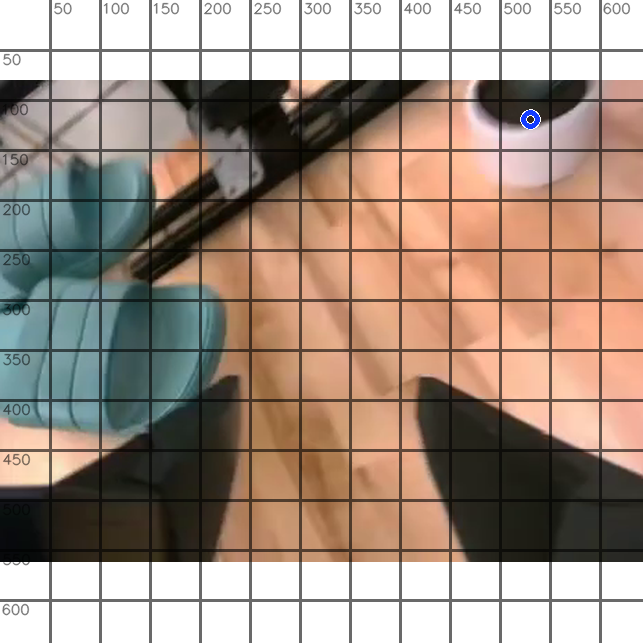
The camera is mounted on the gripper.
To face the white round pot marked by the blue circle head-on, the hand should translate 181 millimeters to the right and 83 millimeters up.
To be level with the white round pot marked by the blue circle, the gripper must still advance 292 millimeters.
